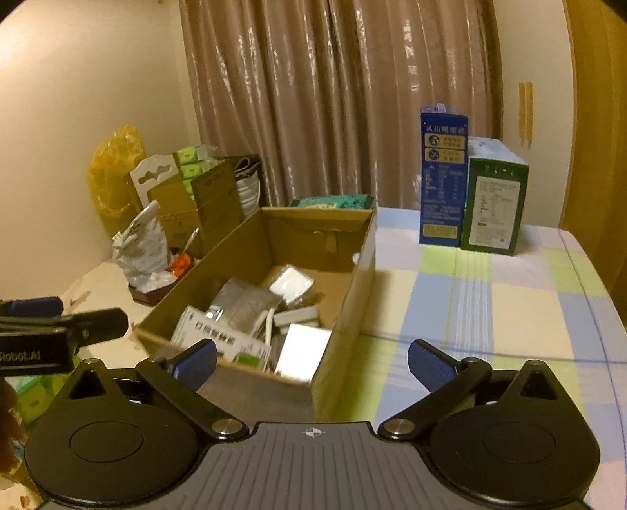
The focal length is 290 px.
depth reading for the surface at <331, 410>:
29.8 centimeters.
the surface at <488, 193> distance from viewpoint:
48.1 centimeters.
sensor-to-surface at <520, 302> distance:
41.9 centimeters.
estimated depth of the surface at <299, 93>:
142.0 centimeters.
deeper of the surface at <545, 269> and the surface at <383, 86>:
The surface at <383, 86>.
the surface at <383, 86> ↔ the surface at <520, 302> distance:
130.6 centimeters.
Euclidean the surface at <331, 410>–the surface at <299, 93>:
160.2 centimeters.
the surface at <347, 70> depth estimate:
122.3 centimeters.
